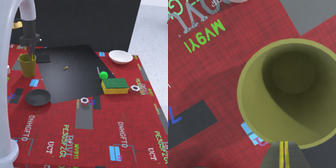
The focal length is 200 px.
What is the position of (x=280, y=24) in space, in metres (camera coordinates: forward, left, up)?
(0.213, -0.032, 0.066)

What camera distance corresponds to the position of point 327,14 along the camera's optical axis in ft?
0.658

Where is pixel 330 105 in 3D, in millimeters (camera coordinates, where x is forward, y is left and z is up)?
(155, -65, -18)

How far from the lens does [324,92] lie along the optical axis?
0.175 meters

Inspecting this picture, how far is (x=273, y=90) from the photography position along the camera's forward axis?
0.211 meters

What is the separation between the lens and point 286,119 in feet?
0.573

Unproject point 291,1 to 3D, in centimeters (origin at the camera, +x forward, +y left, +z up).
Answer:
(20.5, -4.2, 8.9)

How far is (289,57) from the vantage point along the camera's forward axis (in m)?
0.216

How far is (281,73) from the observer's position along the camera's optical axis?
223 mm

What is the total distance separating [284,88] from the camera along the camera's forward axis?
0.226 metres

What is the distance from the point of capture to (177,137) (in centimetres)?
27.5

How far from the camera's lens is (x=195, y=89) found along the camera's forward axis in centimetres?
25.3
